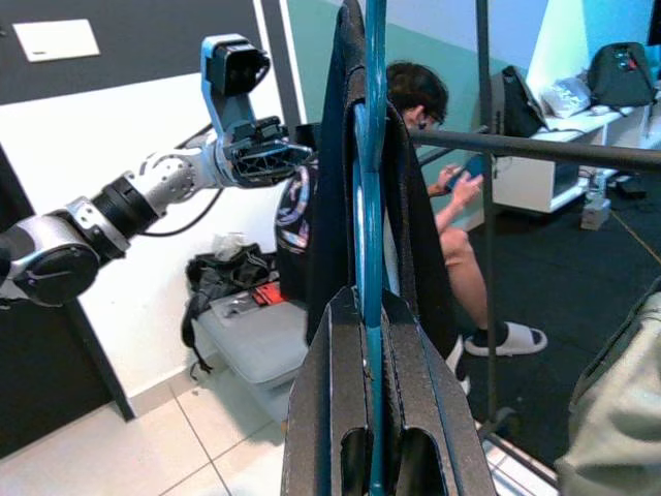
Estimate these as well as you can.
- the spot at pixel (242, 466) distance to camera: 108.0 centimetres
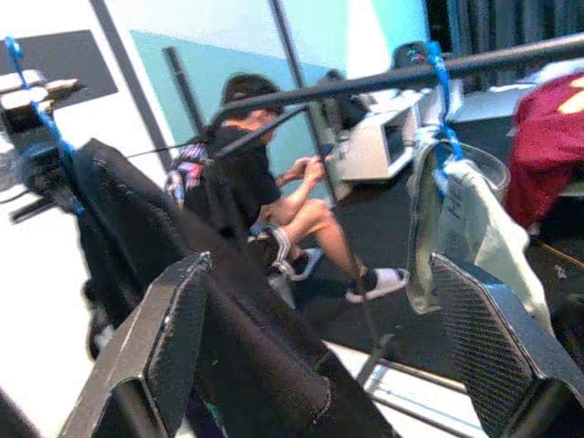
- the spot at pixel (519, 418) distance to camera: 7.1 centimetres
